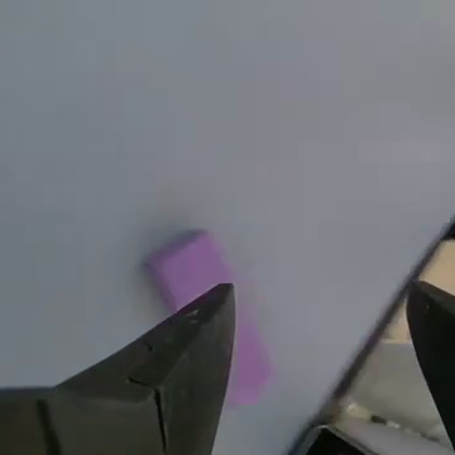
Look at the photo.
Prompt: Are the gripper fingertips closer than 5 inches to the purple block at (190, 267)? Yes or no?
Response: Yes

